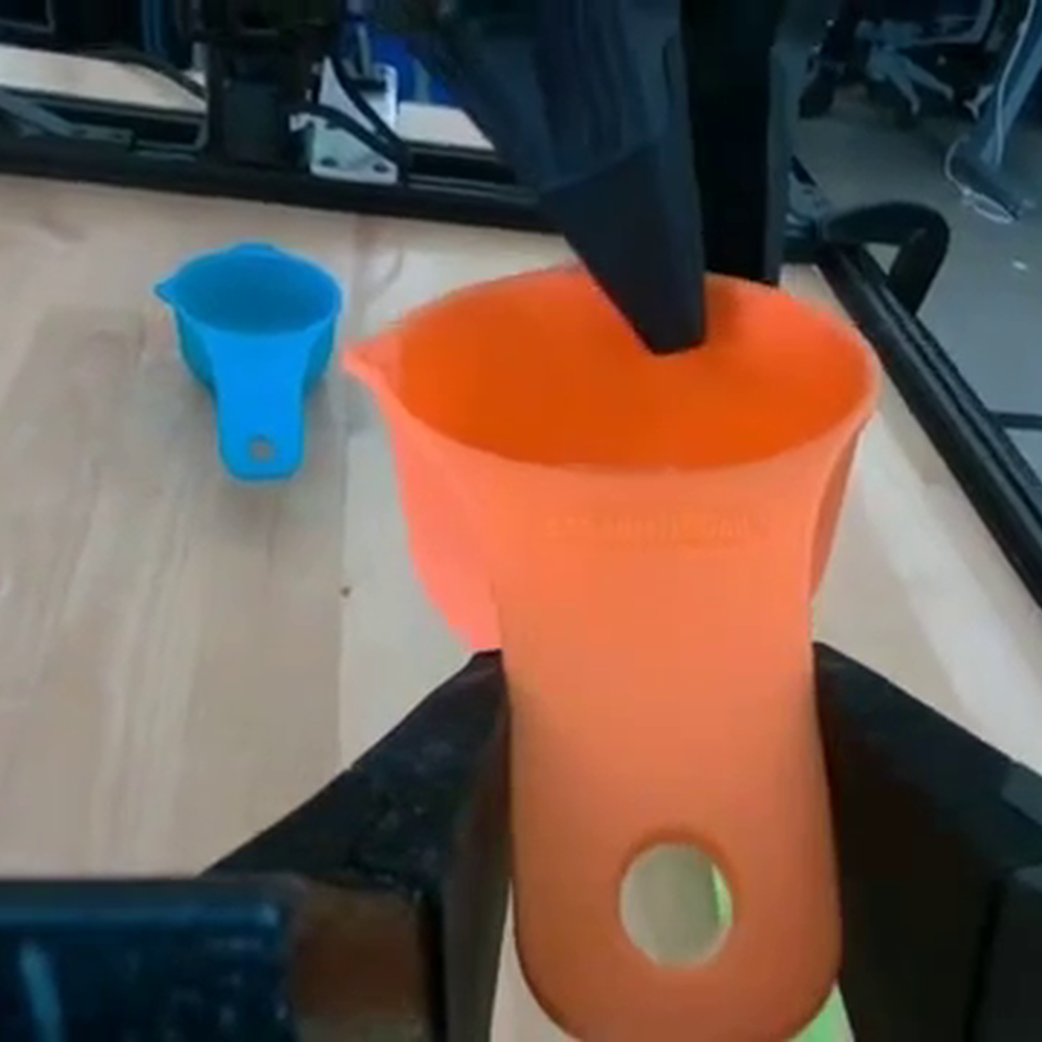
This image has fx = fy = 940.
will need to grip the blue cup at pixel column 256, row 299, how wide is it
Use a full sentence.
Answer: The span of the blue cup at pixel column 256, row 299 from edge to edge is 2.3 in.
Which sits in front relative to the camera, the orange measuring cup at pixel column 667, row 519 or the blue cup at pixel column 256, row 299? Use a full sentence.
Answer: Between the orange measuring cup at pixel column 667, row 519 and the blue cup at pixel column 256, row 299, the lens is nearest to the orange measuring cup.
